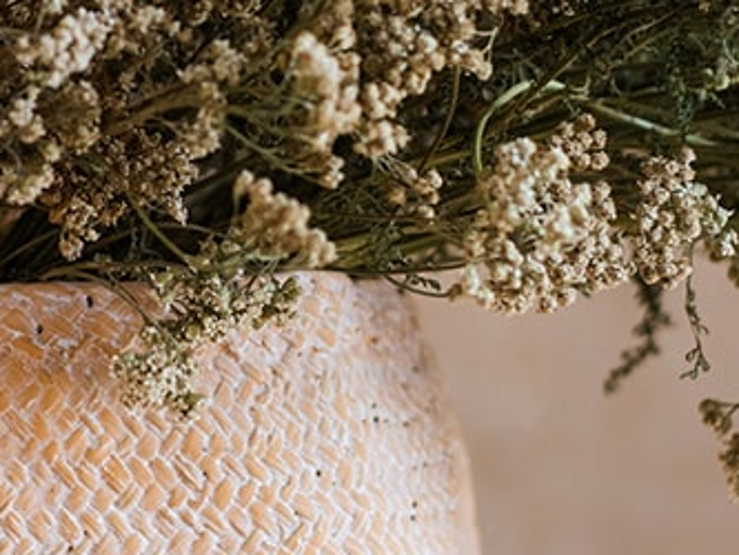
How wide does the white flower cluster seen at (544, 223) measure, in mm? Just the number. 35
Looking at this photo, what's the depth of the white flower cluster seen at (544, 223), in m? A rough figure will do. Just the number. 0.51
